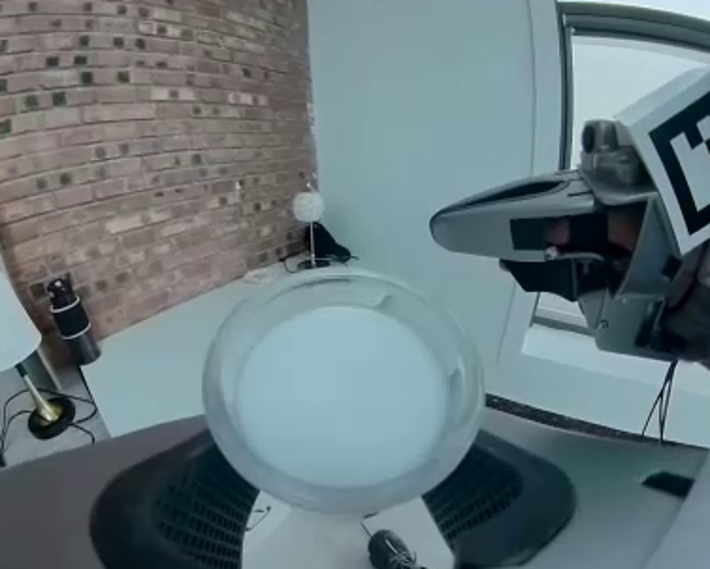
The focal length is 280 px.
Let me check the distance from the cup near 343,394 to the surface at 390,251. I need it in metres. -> roughly 1.34 metres
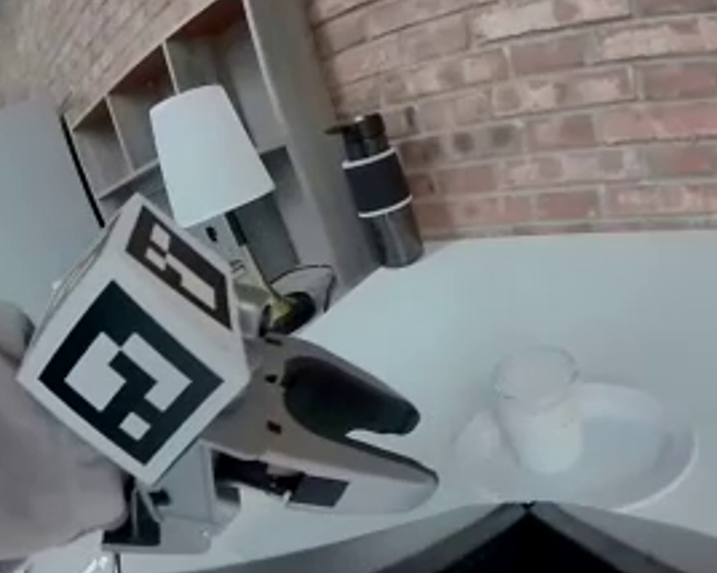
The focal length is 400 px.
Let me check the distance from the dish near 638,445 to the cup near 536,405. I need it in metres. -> roughly 0.09 metres
